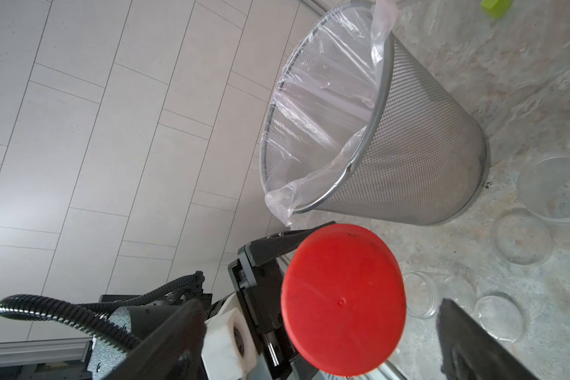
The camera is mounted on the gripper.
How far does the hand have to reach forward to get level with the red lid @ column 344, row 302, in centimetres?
1.0
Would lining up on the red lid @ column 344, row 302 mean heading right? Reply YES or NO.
YES.
